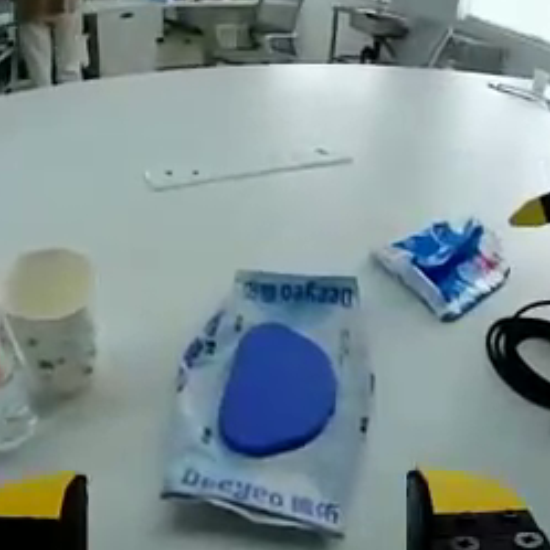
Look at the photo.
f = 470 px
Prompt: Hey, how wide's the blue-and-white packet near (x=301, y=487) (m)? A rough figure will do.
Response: I'd put it at 0.13 metres.

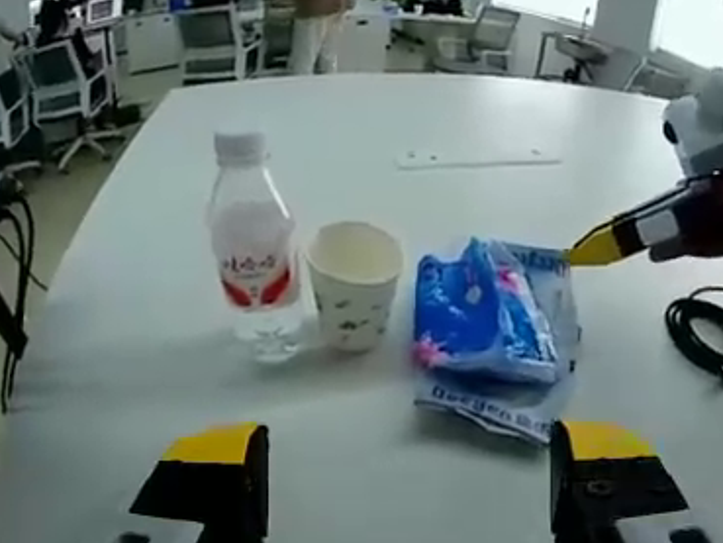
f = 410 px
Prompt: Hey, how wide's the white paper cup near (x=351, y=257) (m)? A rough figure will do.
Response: I'd put it at 0.06 metres.

